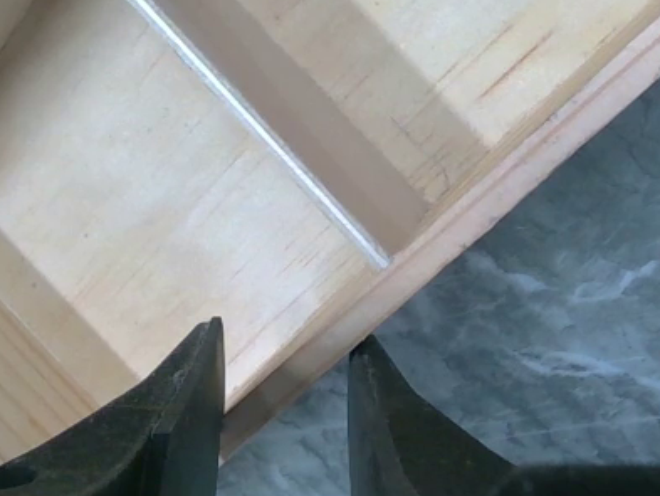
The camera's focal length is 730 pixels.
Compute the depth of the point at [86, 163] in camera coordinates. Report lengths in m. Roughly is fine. 0.19
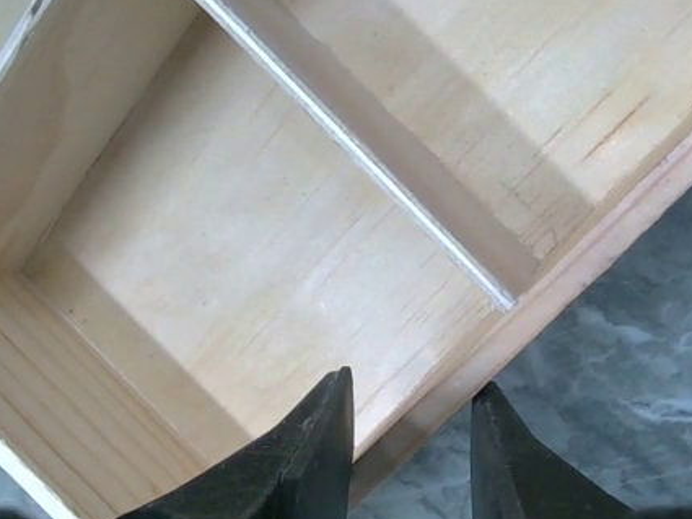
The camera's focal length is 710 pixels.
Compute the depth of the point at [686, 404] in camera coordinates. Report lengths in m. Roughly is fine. 0.16
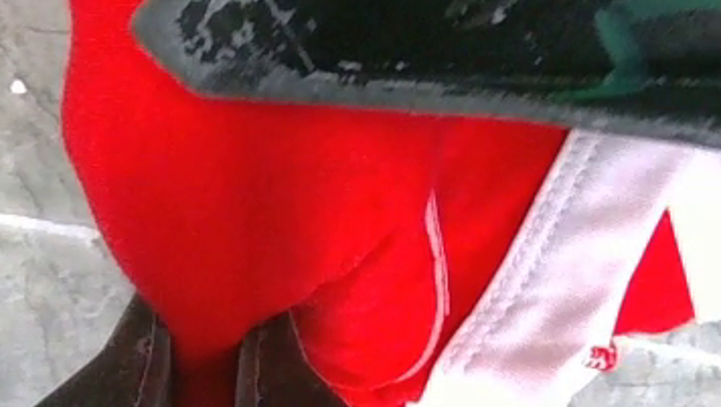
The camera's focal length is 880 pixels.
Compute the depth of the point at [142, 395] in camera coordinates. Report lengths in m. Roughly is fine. 0.09
